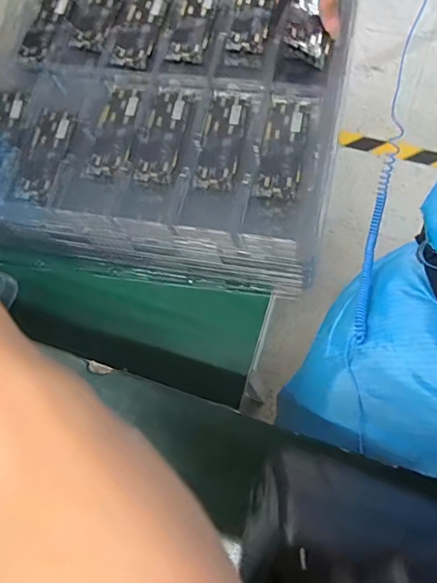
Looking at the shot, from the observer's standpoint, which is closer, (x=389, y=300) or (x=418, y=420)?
(x=418, y=420)

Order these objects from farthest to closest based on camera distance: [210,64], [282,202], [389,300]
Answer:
[210,64]
[282,202]
[389,300]

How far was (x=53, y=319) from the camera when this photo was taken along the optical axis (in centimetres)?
55.4

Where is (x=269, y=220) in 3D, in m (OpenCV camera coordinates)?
(0.056, -0.076, 0.483)

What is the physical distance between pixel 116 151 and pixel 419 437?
43.2 centimetres

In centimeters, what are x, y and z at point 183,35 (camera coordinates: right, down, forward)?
(-4.2, -31.1, 55.8)

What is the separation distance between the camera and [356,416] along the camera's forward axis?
348mm

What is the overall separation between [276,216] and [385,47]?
102.8 cm

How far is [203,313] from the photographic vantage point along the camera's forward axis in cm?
54.8

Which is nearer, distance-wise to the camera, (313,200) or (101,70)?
(313,200)

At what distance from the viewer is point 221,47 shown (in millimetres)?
542

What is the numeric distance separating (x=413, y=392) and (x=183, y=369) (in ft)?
0.908

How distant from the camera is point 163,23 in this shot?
0.572 m

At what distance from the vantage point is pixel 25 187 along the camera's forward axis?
0.526 metres

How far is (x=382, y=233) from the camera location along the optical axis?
1.023 meters

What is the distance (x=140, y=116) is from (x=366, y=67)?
2.878ft

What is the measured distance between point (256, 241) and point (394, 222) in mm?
698

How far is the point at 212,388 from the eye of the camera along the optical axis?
1.671ft

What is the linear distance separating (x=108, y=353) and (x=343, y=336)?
0.928 ft

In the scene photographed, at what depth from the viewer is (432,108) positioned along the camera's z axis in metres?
1.104

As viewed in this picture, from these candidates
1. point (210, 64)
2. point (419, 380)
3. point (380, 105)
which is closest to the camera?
point (419, 380)

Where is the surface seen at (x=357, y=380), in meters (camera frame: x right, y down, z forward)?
(0.116, 0.074, 0.357)

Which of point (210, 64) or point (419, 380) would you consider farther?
point (210, 64)
